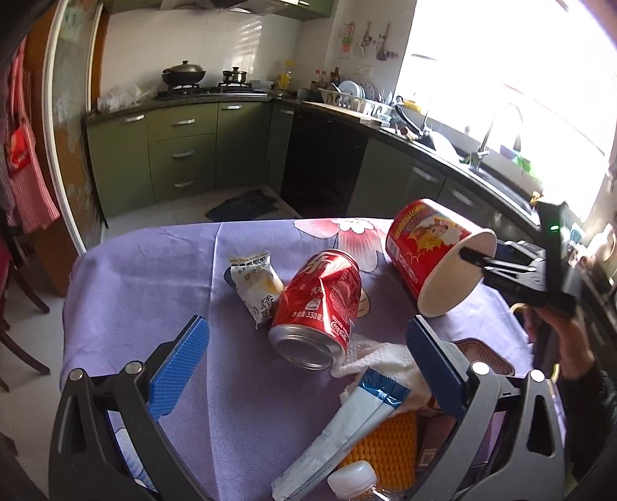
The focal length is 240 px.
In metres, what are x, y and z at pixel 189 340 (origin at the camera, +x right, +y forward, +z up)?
(-0.050, 0.087, -0.038)

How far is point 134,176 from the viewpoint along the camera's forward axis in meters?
1.16

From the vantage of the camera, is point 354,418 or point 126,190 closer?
point 354,418

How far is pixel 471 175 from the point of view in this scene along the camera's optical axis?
2.291ft

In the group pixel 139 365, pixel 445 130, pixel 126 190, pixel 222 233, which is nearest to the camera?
pixel 139 365

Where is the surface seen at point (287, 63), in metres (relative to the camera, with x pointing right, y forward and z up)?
(-0.166, 1.620, 1.698)

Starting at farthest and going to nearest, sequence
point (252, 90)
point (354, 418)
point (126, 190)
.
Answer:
point (252, 90), point (126, 190), point (354, 418)

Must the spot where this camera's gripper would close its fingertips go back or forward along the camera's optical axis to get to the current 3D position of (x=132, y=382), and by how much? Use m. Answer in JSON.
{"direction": "back", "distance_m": 0.077}

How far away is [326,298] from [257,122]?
5.320 feet

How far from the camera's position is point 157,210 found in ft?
4.66

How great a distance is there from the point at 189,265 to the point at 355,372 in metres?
0.20

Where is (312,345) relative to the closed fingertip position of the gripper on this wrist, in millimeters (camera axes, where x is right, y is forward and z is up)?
(5, 38, -35)

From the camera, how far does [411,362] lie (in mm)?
173

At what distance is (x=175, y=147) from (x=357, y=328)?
1.51 metres

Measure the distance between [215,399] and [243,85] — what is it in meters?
1.91

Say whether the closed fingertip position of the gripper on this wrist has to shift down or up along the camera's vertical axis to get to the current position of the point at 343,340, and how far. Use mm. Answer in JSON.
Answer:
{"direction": "down", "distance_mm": 33}

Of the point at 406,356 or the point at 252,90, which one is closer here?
the point at 406,356

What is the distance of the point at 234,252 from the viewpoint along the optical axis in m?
0.27

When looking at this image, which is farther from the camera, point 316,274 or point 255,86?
point 255,86

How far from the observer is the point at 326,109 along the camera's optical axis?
41.60 inches

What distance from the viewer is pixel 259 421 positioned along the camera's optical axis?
0.15m

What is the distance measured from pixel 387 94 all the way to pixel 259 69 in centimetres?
112.8

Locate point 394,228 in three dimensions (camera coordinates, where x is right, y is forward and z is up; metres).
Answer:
(0.113, 0.290, 0.031)

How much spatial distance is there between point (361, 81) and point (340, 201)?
101.6cm

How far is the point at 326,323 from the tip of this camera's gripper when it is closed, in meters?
0.05

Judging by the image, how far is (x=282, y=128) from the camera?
4.663 feet

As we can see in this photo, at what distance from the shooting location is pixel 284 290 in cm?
22.4
